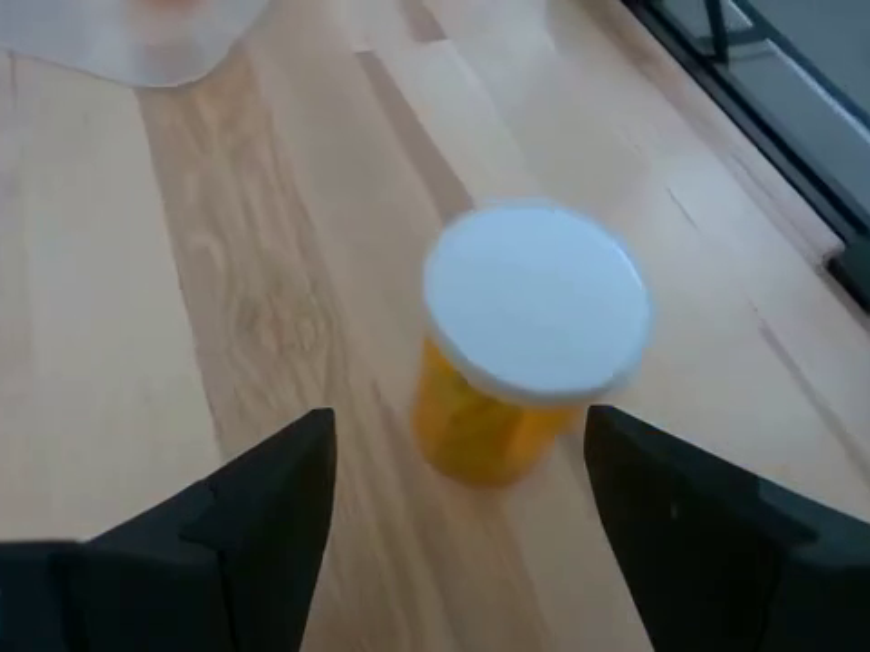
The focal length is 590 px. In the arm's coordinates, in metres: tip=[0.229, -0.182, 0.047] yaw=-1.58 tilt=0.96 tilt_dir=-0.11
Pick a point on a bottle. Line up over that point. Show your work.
Bottle: at (533, 310)
Spot straight below the gripper: (423, 529)
Offset right in the picture ≈ 0.013 m
Offset up in the picture ≈ 0.025 m
Picture right, in the arm's axes = (cos(yaw), sin(yaw)) = (cos(-1.58), sin(-1.58)) = (-0.009, -1.000)
Picture up, in the arm's axes = (-sin(yaw), cos(yaw)) = (1.000, -0.009)
Move = offset right × picture right + offset up × picture up = 0.013 × (-0.009, -1.000) + 0.025 × (1.000, -0.009) = (0.025, -0.013) m
New position = tip + move = (0.229, -0.182) + (0.025, -0.013) = (0.254, -0.195) m
Distance to move = √(0.025² + (-0.013)²) = 0.028 m
Lined up before moving (within 0.02 m)? 0.028 ≥ 0.02, so no
